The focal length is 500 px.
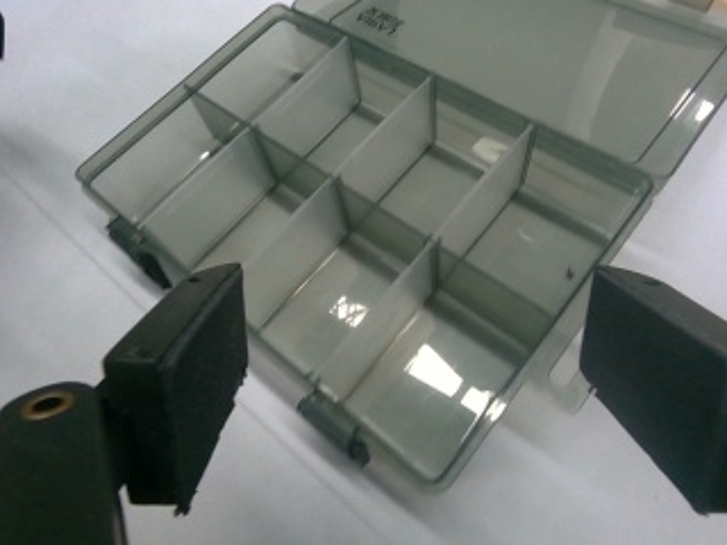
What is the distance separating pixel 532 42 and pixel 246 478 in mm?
255

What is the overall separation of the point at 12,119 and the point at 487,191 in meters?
0.292

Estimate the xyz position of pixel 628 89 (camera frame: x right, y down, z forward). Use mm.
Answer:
(131, -90, 241)

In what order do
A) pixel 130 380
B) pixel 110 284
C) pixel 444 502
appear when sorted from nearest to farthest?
pixel 130 380
pixel 444 502
pixel 110 284

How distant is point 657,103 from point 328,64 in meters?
0.158

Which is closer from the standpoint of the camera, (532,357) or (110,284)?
(532,357)

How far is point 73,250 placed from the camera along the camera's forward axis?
0.250 meters

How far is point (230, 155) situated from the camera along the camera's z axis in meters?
0.210

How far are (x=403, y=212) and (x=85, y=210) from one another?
0.552 feet

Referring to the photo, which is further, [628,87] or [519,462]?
[628,87]

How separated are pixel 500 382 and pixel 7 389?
0.215 meters

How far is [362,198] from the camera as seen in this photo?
7.34 inches

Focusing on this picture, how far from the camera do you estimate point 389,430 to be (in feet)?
0.617

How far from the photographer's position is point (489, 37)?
0.269m

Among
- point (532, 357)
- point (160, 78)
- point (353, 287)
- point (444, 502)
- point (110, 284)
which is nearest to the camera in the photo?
point (532, 357)

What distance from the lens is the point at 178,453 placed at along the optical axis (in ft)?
0.229

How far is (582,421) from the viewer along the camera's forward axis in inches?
7.04

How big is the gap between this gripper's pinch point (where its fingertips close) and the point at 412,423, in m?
0.092

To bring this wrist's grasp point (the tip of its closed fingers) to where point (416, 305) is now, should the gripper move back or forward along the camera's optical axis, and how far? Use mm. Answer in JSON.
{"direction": "forward", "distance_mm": 87}

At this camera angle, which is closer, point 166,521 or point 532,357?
point 532,357

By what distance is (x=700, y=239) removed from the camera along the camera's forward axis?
202mm

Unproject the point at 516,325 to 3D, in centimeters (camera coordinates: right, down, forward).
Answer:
(5.6, 2.0, 18.1)

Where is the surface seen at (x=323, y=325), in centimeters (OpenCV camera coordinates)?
(-1.7, 2.3, 21.0)

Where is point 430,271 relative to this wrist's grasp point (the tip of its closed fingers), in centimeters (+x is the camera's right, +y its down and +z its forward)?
(1.5, -0.7, 7.5)

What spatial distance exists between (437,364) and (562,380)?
5.4 centimetres

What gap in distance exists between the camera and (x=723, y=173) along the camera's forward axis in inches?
8.39

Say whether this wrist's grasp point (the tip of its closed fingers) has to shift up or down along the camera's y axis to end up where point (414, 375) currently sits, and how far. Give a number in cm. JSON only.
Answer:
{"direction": "down", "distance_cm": 3.4}
